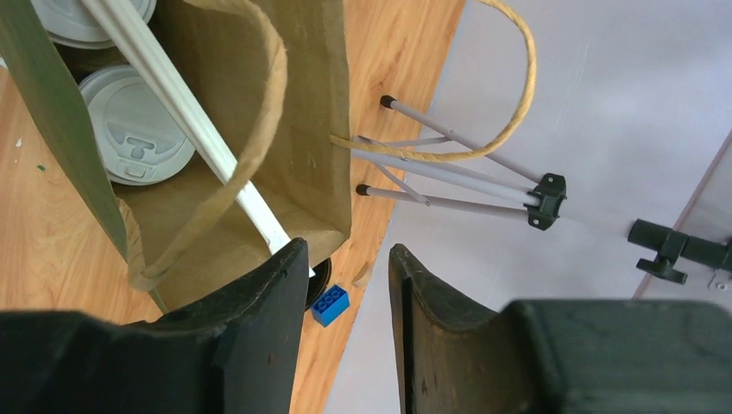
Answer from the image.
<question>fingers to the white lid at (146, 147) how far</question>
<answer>21.4 cm</answer>
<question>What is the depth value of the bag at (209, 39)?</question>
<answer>25.1 cm</answer>
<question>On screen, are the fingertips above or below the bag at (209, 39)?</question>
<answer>below</answer>
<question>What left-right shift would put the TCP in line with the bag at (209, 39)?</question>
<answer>left by 9.9 cm</answer>
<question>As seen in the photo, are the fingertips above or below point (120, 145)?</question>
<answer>below</answer>
